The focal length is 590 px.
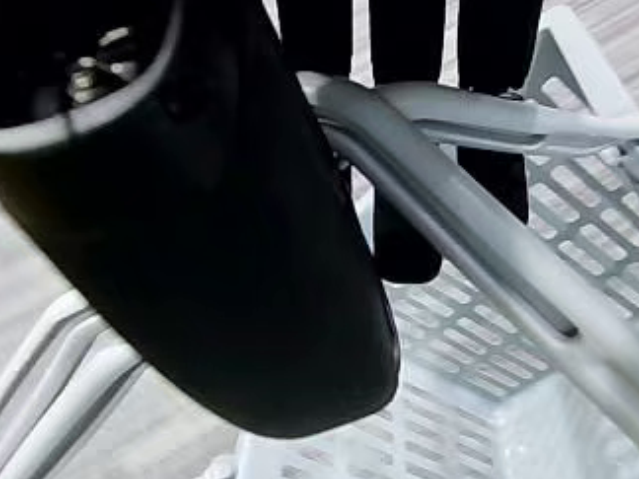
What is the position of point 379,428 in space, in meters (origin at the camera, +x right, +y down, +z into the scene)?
(0.034, 0.103, 0.342)

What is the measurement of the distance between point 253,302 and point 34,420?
4.08 inches

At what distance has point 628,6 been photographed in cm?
102.3

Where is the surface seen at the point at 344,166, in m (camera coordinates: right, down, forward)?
(0.004, -0.012, 0.093)

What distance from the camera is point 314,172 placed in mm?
70

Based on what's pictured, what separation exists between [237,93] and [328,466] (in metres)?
0.277

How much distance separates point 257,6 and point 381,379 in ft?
0.208

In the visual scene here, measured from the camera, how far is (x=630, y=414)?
0.321 ft

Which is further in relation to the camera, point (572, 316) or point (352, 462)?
point (352, 462)

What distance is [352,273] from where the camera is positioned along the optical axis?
0.271ft

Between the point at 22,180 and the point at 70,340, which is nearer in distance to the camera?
the point at 22,180

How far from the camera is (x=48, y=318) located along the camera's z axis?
15.3 centimetres

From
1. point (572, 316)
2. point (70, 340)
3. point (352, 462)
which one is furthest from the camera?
point (352, 462)

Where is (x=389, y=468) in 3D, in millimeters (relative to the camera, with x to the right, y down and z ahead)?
(38, 119, 330)

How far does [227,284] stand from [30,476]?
12.1 cm

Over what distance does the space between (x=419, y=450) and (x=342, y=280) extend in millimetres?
295

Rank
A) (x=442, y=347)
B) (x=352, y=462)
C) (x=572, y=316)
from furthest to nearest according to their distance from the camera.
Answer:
1. (x=442, y=347)
2. (x=352, y=462)
3. (x=572, y=316)

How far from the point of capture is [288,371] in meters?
0.085

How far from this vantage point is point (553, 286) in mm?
94

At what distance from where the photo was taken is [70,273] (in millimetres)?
66

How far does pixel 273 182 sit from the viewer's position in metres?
0.065

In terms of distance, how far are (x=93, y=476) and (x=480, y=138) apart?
81.0 centimetres

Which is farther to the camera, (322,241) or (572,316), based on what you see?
(572,316)
